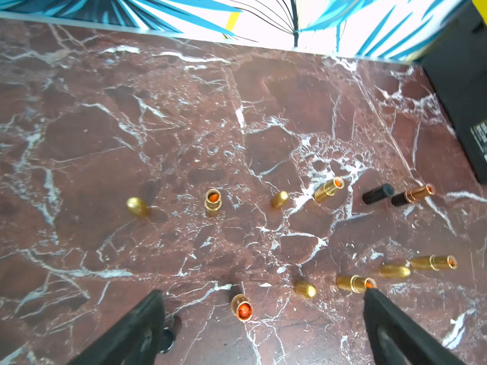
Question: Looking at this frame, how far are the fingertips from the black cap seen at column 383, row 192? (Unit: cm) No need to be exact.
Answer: 29 cm

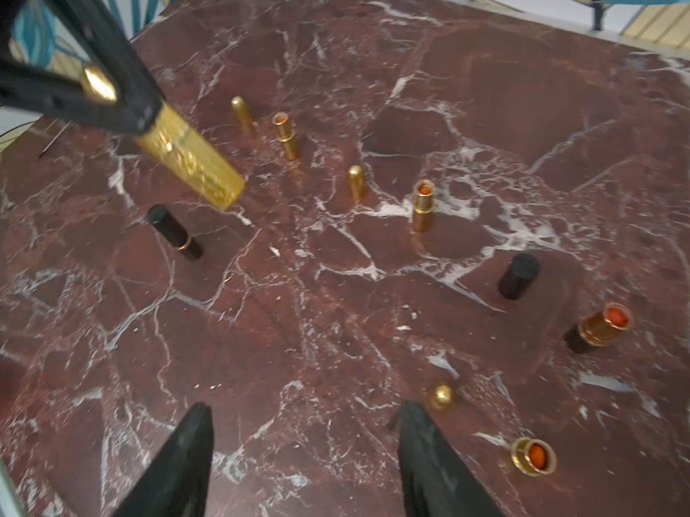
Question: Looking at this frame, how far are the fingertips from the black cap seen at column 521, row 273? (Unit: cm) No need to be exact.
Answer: 25 cm

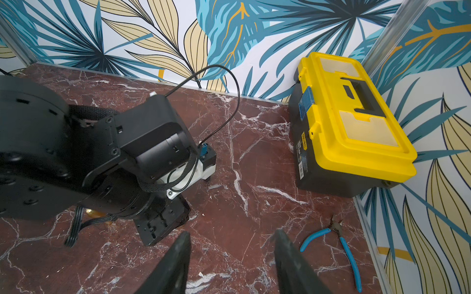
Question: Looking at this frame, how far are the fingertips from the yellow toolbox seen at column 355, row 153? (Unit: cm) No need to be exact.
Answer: 29 cm

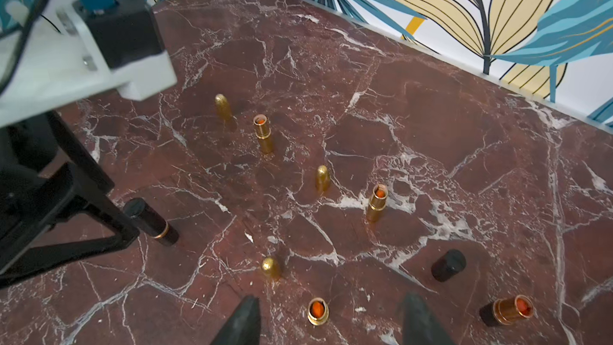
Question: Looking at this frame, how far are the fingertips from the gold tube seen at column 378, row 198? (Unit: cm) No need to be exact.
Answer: 22 cm

